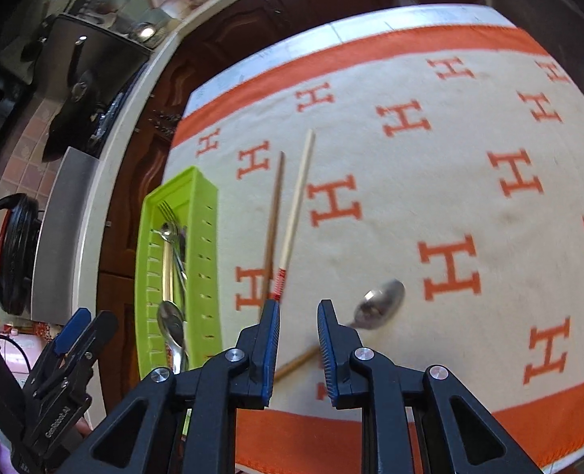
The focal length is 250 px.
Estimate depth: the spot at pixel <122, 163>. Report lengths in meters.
0.422 meters.
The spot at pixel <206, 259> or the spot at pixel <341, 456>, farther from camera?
the spot at pixel <206, 259>
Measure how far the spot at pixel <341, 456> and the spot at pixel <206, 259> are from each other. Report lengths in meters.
Close to 0.237 meters.
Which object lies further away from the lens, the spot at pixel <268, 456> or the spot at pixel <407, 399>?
Probably the spot at pixel <268, 456>.
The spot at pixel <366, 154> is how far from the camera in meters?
Close to 0.216 meters.
